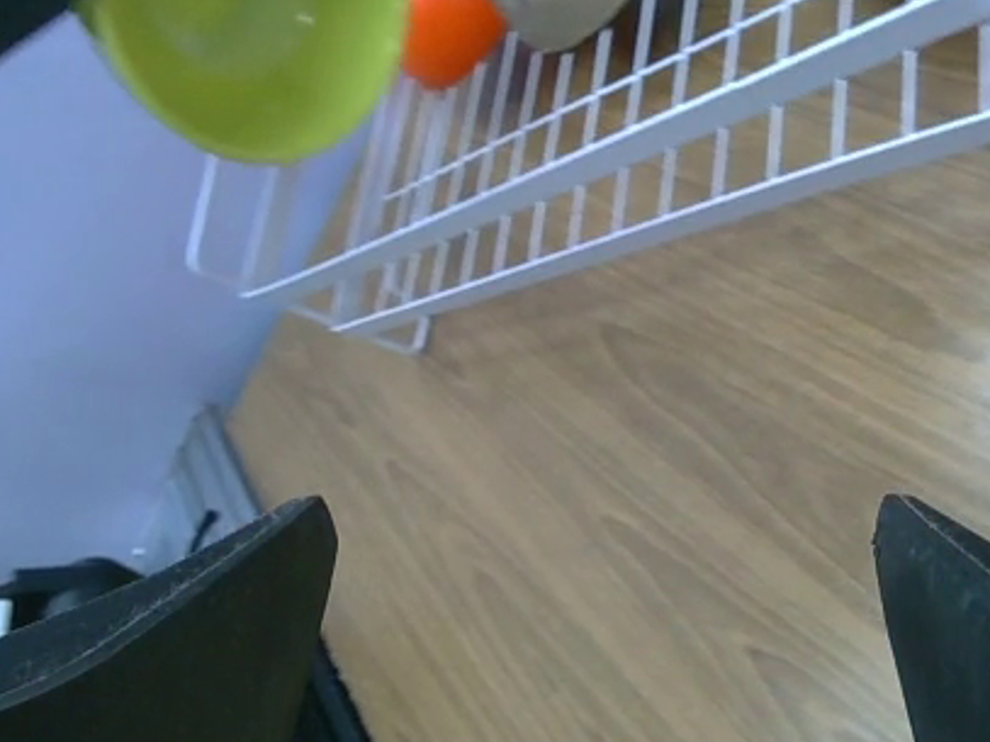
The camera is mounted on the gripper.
| the lime-green bowl seen at [251, 15] offset left or right | left: 0.13 m |
| depth to the lime-green bowl seen at [251, 15] | 0.33 m |
